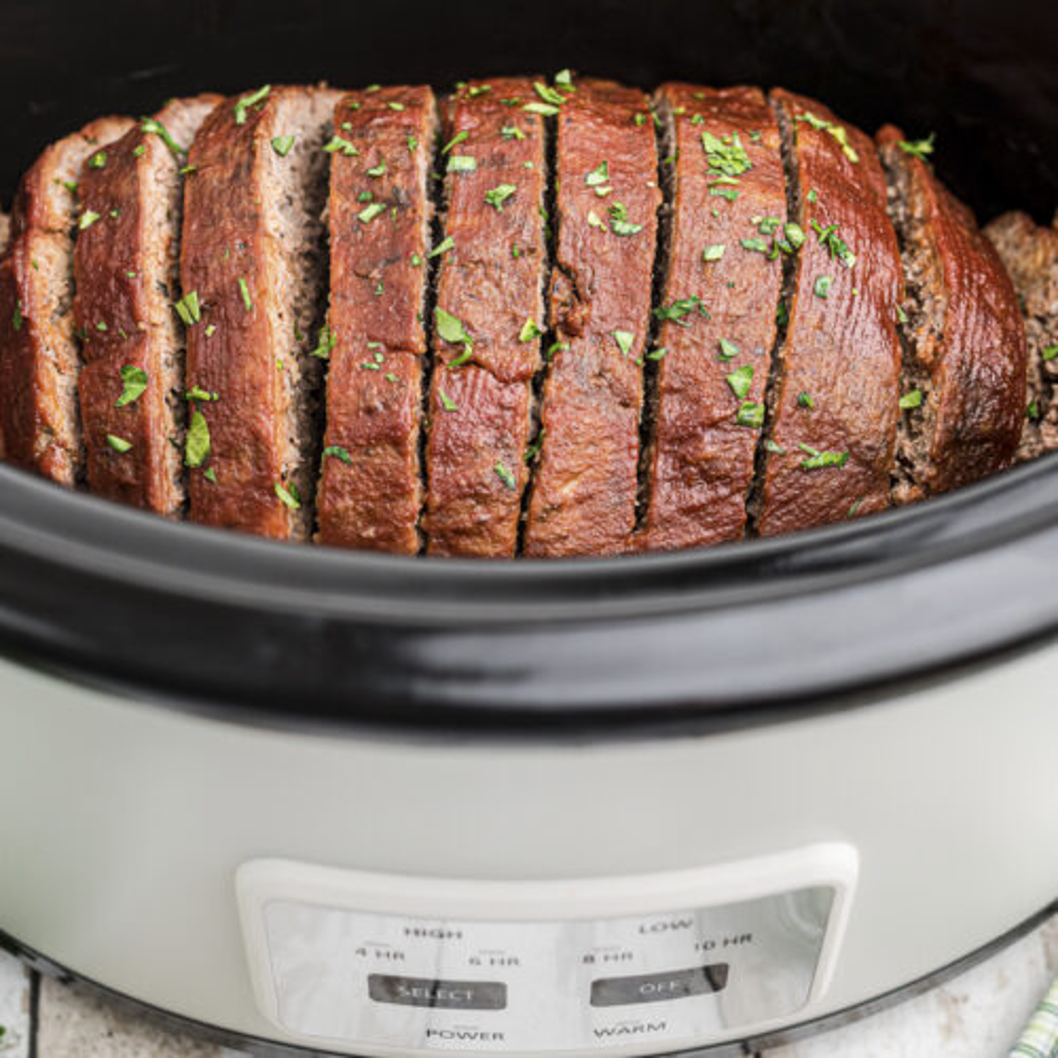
(1) depth of the control panel button near (659,987)
Solution: 424 millimetres
(2) Between pixel (1056,701) and pixel (318,320), which is nearer the lens?
Solution: pixel (1056,701)
(3) Estimate the real-world distance between the meatloaf slice near (595,322) and the control panel button near (659,987).
Solution: 143 millimetres
(4) What's the depth to the sliced meatloaf near (489,320)?
Solution: 455 millimetres
